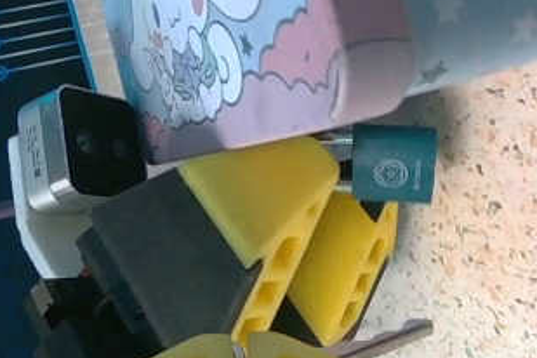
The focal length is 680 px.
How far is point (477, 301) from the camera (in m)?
0.219
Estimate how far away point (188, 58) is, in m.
0.195
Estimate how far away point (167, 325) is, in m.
0.172
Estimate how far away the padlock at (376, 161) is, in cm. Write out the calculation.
True size ≈ 2.3 cm
Edge pixels: (375, 201), (378, 126)
Size in the image = sqrt((378 - 375)^2 + (201 - 126)^2) = 75 px
Distance from the camera = focal length * true size / size in the image = 680 * 2.3 / 75 = 20.9 cm
